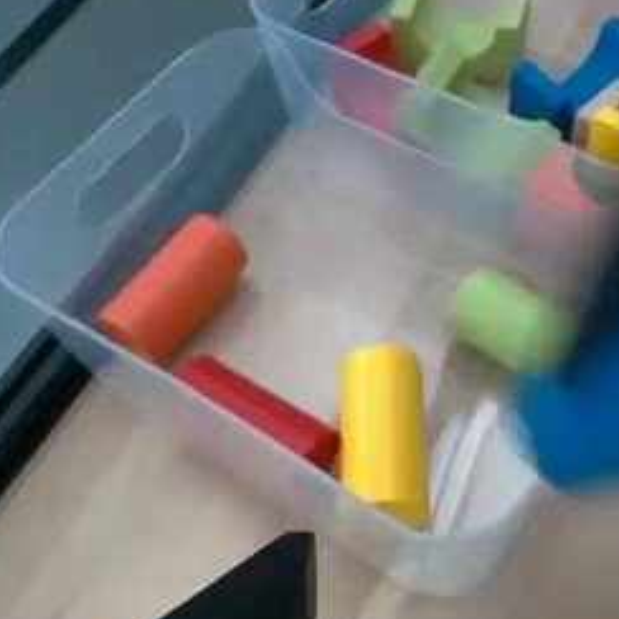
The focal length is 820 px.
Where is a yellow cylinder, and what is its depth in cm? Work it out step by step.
Pixel: (384, 399)
Edges: (344, 439), (425, 435)
Span in the image = √((425 − 344)² + (439 − 435)²) = 81 px
Real span ≈ 2.8 cm
Distance from the camera = focal length × real span ÷ span in the image = 820 × 2.8 ÷ 81 = 28.3 cm
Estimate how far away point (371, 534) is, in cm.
26.0
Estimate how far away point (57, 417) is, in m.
0.324
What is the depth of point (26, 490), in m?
0.313
